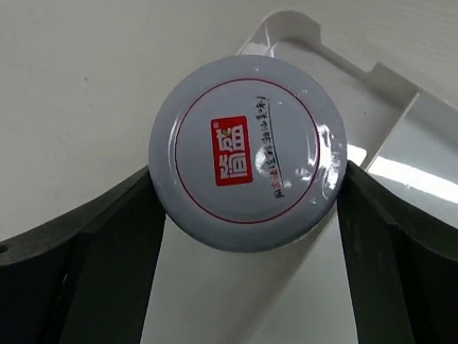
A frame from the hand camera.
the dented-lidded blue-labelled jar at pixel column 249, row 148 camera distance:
4.8 inches
